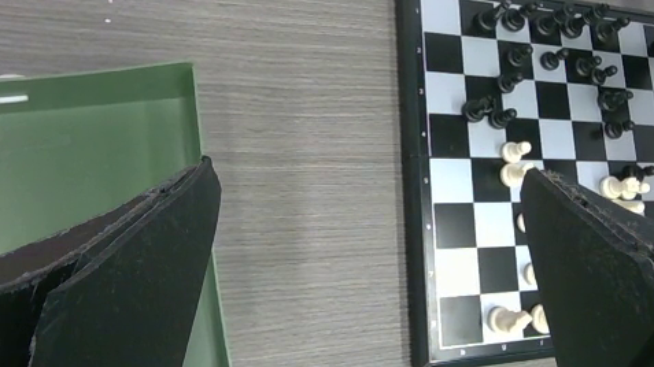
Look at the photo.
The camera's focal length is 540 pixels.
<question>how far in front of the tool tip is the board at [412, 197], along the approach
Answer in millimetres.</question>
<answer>115 millimetres</answer>
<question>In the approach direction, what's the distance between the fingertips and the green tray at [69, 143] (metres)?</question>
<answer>0.112 metres</answer>
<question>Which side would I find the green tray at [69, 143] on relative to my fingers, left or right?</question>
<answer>left</answer>
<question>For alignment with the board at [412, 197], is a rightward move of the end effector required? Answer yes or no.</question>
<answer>yes</answer>
